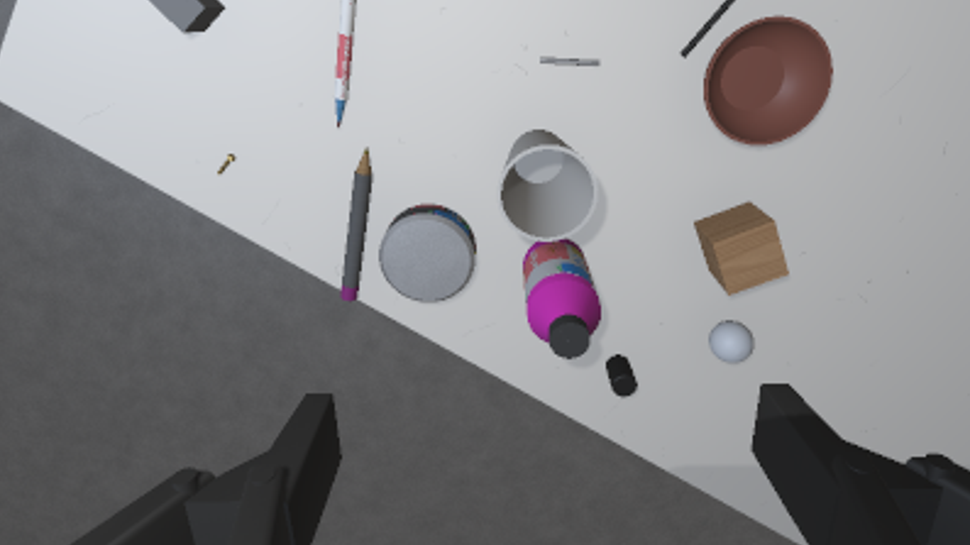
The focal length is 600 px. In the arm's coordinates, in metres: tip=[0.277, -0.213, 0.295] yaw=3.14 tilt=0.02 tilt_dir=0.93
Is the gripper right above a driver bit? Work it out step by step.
Driver bit: pixel (570, 62)
Spot straight below the gripper: (512, 123)
Error right in the image ≈ 0.048 m
Error up in the image ≈ 0.050 m
Image right, in the arm's axes = (cos(yaw), sin(yaw)) = (cos(3.14), sin(3.14)) = (-1.000, 0.002)
Image up, in the arm's axes = (-sin(yaw), cos(yaw)) = (-0.002, -1.000)
Move = error right × image right + error up × image up = 0.048 × (-1.000, 0.002) + 0.050 × (-0.002, -1.000) = (-0.048, -0.050) m
Target = tip + move = (0.277, -0.213) + (-0.048, -0.050) = (0.229, -0.263) m
Distance to move = √((-0.048)² + (-0.050)²) = 0.069 m
Lined up (within 0.02 m)? 0.069 ≥ 0.02, so no
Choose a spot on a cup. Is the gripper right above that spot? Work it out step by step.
Cup: pixel (546, 189)
Spot straight below the gripper: (512, 123)
Error right in the image ≈ 0.027 m
Error up in the image ≈ -0.054 m
Image right, in the arm's axes = (cos(yaw), sin(yaw)) = (cos(3.14), sin(3.14)) = (-1.000, 0.002)
Image up, in the arm's axes = (-sin(yaw), cos(yaw)) = (-0.002, -1.000)
Move = error right × image right + error up × image up = 0.027 × (-1.000, 0.002) + (-0.054) × (-0.002, -1.000) = (-0.027, 0.054) m
Target = tip + move = (0.277, -0.213) + (-0.027, 0.054) = (0.250, -0.159) m
Distance to move = √((-0.027)² + 0.054²) = 0.060 m
Lined up (within 0.02 m)? 0.060 ≥ 0.02, so no
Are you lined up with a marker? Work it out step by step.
Marker: pixel (345, 45)
Spot straight below the gripper: (512, 123)
Error right in the image ≈ -0.134 m
Error up in the image ≈ 0.069 m
Image right, in the arm's axes = (cos(yaw), sin(yaw)) = (cos(3.14), sin(3.14)) = (-1.000, 0.002)
Image up, in the arm's axes = (-sin(yaw), cos(yaw)) = (-0.002, -1.000)
Move = error right × image right + error up × image up = -0.134 × (-1.000, 0.002) + 0.069 × (-0.002, -1.000) = (0.134, -0.069) m
Target = tip + move = (0.277, -0.213) + (0.134, -0.069) = (0.411, -0.282) m
Distance to move = √(0.134² + (-0.069)²) = 0.151 m
Lined up (within 0.02 m)? 0.151 ≥ 0.02, so no
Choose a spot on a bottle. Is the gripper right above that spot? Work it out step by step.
Bottle: pixel (560, 296)
Spot straight below the gripper: (512, 123)
Error right in the image ≈ 0.032 m
Error up in the image ≈ -0.113 m
Image right, in the arm's axes = (cos(yaw), sin(yaw)) = (cos(3.14), sin(3.14)) = (-1.000, 0.002)
Image up, in the arm's axes = (-sin(yaw), cos(yaw)) = (-0.002, -1.000)
Move = error right × image right + error up × image up = 0.032 × (-1.000, 0.002) + (-0.113) × (-0.002, -1.000) = (-0.032, 0.113) m
Target = tip + move = (0.277, -0.213) + (-0.032, 0.113) = (0.245, -0.100) m
Distance to move = √((-0.032)² + 0.113²) = 0.117 m
Lined up (within 0.02 m)? 0.117 ≥ 0.02, so no
